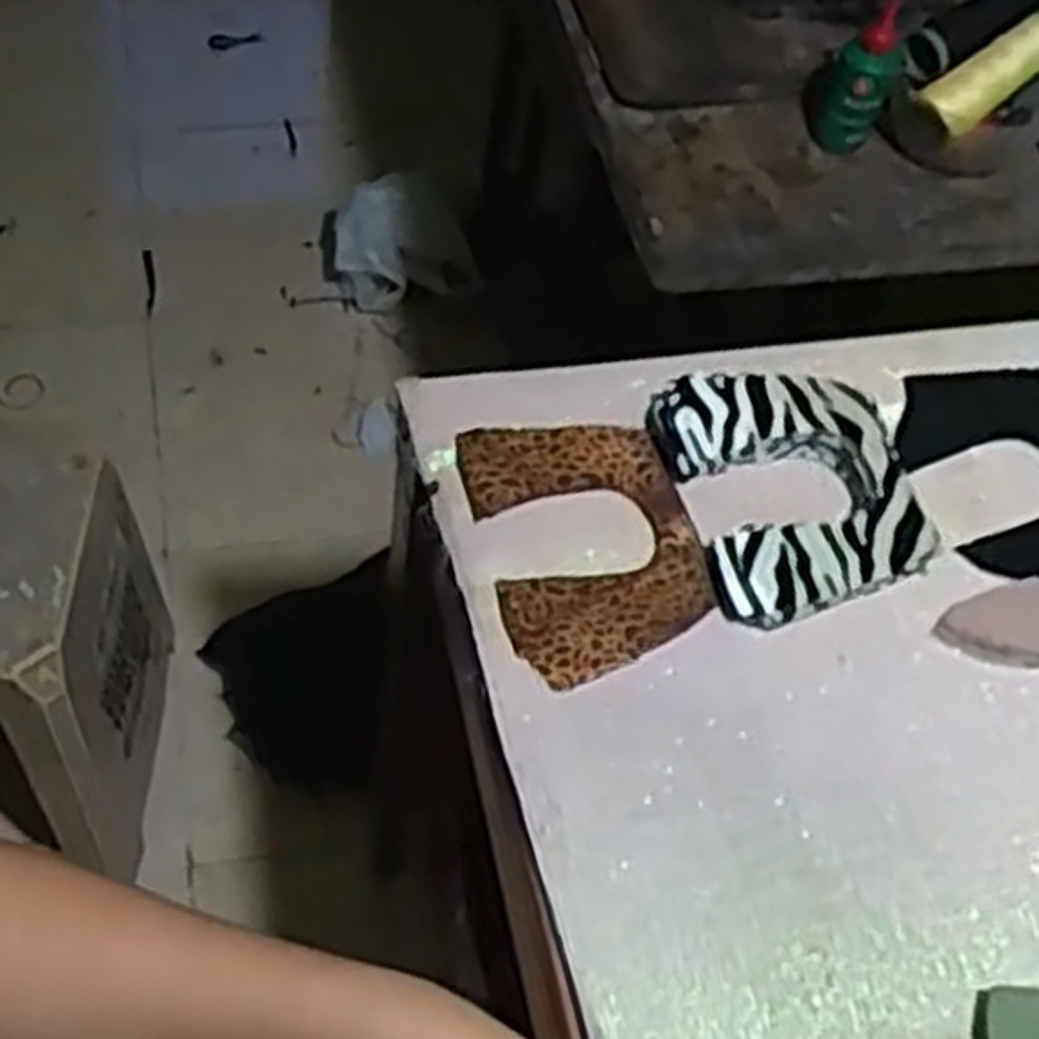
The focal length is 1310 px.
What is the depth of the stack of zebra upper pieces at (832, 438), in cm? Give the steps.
Edges: (684, 375), (788, 624)
Actual size: about 15.9 cm
Size in the image = sqrt((788 - 684)^2 + (624 - 375)^2) = 270 px
Distance from the camera = focal length * actual size / size in the image = 1310 * 15.9 / 270 = 77.1 cm
